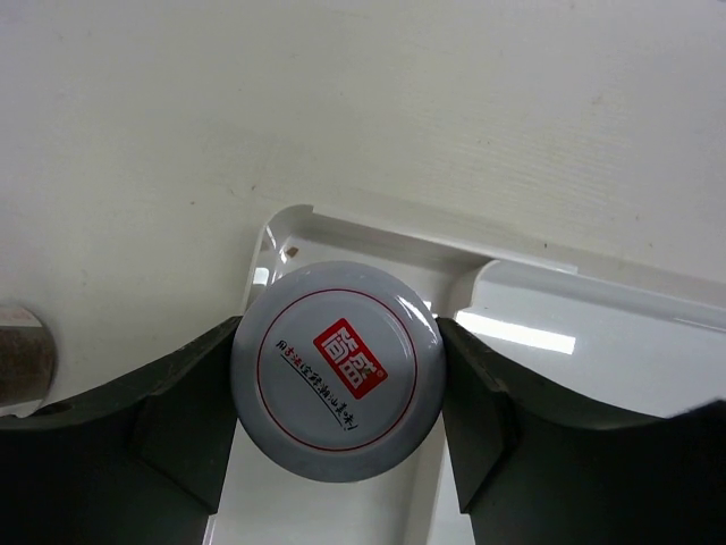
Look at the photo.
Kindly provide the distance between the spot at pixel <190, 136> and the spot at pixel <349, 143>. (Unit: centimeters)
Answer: The distance is about 8.4 cm.
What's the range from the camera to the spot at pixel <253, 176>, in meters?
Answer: Around 0.230 m.
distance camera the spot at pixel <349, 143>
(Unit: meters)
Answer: Somewhere near 0.235 m.
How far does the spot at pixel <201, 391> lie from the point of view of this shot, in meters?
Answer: 0.101 m or so.
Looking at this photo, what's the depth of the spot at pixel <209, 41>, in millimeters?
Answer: Its depth is about 238 mm.
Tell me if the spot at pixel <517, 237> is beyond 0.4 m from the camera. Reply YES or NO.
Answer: NO
